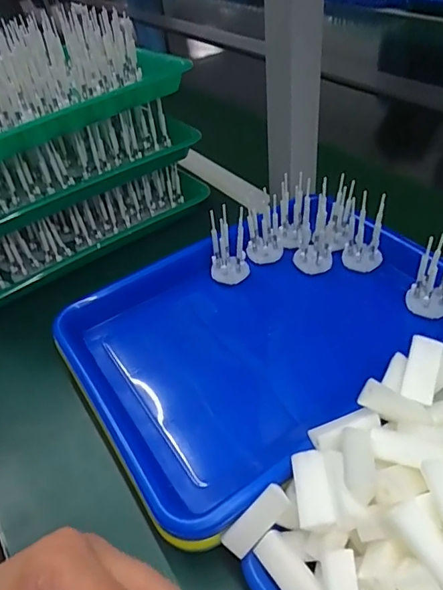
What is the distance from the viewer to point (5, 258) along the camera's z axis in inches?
22.18

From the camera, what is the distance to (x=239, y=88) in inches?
50.68

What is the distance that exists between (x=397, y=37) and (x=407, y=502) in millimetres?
1616

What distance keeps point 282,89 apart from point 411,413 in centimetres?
34.3

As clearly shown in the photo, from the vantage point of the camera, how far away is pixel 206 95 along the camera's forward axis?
126.3 centimetres

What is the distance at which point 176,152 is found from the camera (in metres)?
0.555

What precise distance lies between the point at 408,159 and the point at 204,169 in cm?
148.5

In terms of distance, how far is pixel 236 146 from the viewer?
130.1 cm

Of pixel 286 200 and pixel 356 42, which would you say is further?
pixel 356 42

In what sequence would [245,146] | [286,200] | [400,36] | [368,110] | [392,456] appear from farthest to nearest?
[368,110] > [400,36] > [245,146] > [286,200] > [392,456]

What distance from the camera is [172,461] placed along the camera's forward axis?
332 millimetres

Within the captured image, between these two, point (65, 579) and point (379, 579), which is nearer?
point (65, 579)

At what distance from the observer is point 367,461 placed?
27.3 cm

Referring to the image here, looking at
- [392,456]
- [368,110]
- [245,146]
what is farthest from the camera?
[368,110]

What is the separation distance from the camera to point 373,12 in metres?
1.420

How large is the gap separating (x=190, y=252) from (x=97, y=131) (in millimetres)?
183

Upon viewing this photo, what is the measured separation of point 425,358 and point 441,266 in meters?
0.127

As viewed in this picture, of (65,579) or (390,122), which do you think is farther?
(390,122)

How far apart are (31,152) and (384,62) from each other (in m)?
1.495

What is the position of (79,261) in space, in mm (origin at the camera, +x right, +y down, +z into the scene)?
(-167, -40, 550)

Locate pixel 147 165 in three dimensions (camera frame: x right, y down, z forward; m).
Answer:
(-0.086, -0.151, 0.543)

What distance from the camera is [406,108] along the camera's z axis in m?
1.676

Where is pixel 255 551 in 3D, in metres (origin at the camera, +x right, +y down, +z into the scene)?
(0.021, 0.156, 0.282)
